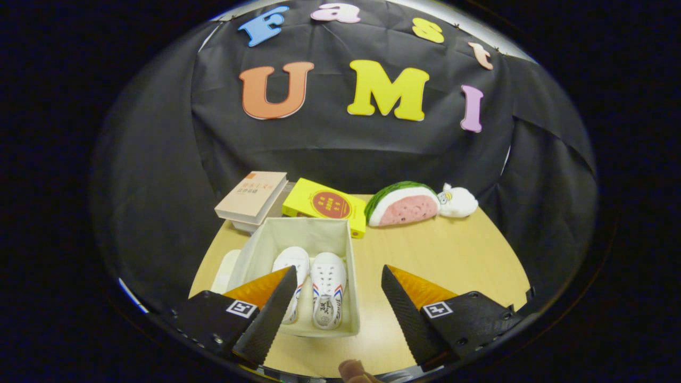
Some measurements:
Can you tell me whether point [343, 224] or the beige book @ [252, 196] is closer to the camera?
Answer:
point [343, 224]
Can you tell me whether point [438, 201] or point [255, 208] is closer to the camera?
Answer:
point [255, 208]
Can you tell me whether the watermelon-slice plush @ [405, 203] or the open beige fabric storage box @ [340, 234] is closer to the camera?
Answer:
the open beige fabric storage box
